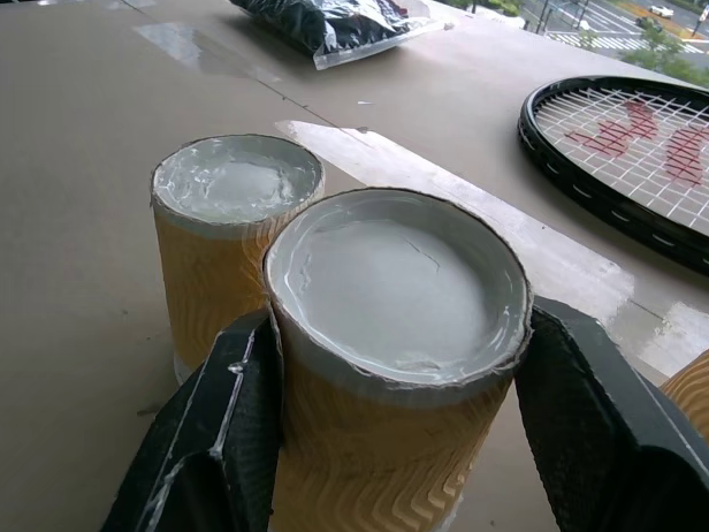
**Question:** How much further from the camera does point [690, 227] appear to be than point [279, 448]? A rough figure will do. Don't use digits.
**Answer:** one hundred forty-six millimetres

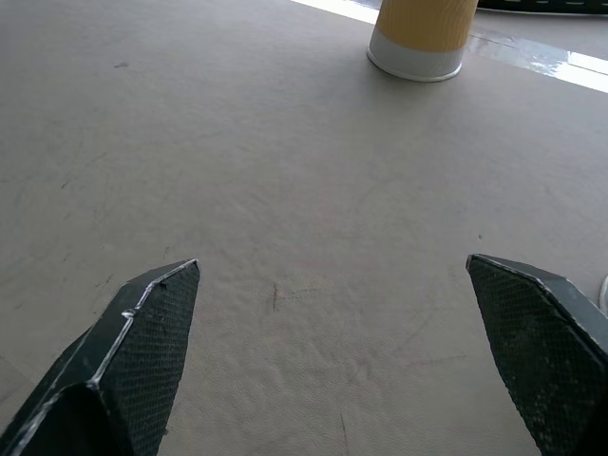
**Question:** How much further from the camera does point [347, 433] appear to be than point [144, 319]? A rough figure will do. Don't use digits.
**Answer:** forty-one millimetres

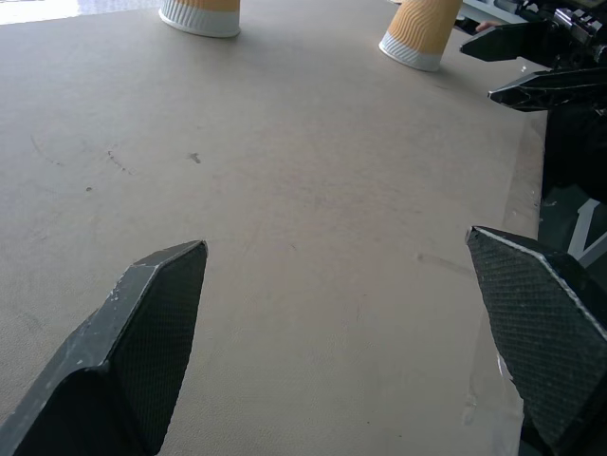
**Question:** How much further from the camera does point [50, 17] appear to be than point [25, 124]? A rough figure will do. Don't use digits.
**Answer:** eighty-three millimetres

